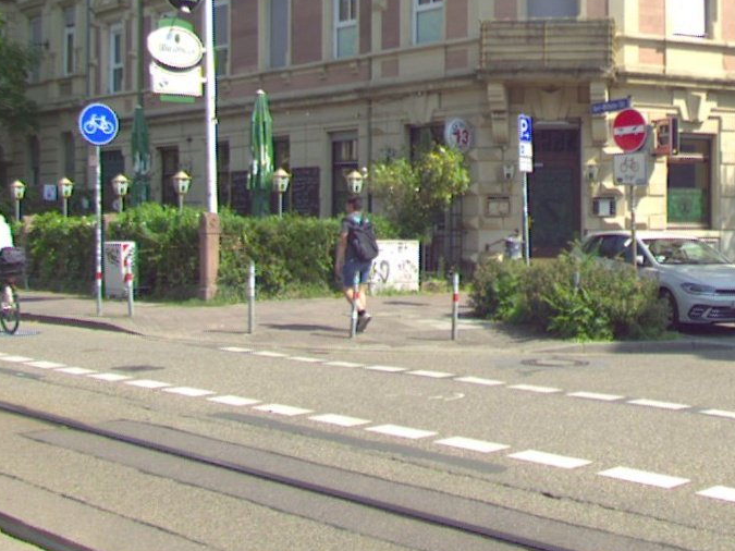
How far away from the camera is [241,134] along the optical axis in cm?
2849

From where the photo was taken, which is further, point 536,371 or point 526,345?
point 526,345

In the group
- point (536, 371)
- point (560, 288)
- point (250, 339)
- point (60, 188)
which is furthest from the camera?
point (60, 188)

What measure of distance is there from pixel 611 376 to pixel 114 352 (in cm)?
597

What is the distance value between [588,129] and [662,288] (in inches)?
306

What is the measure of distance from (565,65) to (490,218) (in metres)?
3.45

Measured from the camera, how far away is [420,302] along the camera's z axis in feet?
65.1

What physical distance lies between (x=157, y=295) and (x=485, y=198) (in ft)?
21.9

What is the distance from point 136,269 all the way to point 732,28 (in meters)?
12.9

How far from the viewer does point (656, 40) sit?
21273mm

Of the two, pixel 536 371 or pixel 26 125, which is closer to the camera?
pixel 536 371

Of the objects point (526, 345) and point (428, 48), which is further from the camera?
point (428, 48)

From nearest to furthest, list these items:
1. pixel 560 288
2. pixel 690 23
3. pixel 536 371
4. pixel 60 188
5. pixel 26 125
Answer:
pixel 536 371 < pixel 560 288 < pixel 690 23 < pixel 60 188 < pixel 26 125

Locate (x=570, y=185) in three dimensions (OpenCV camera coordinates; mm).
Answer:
(4176, -1780, 21903)

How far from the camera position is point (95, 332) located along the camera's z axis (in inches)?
643

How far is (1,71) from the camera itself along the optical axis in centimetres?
3231

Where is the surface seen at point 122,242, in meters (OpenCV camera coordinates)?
(-4.34, -0.60, 20.26)

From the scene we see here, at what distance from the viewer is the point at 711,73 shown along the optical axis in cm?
2168

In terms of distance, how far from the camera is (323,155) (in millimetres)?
26073

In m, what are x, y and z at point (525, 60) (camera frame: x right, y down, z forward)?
(3.07, -4.04, 20.58)

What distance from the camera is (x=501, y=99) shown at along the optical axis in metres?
21.0

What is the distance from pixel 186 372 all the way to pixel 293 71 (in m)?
16.1

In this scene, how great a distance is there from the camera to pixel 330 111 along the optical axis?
1013 inches
